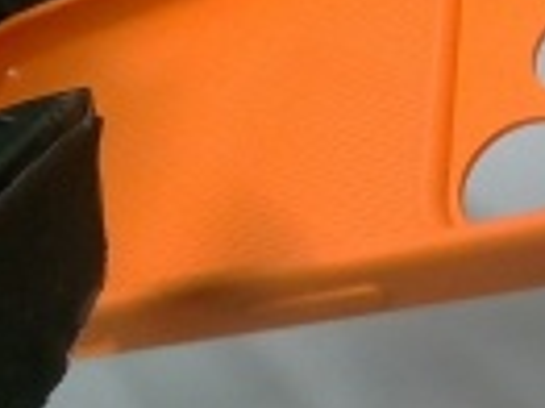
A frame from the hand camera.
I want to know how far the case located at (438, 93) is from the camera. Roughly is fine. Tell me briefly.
I'd estimate 123 mm.

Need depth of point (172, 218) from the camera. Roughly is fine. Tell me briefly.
146 mm from the camera.

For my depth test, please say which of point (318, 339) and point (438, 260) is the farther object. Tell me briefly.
Point (318, 339), I'd say.

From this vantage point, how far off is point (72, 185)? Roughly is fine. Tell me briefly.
88 mm from the camera.

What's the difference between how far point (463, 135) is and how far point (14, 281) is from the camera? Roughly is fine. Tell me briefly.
The gap is 41 mm.

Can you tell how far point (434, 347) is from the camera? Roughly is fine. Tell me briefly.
The camera is 283 mm from point (434, 347).

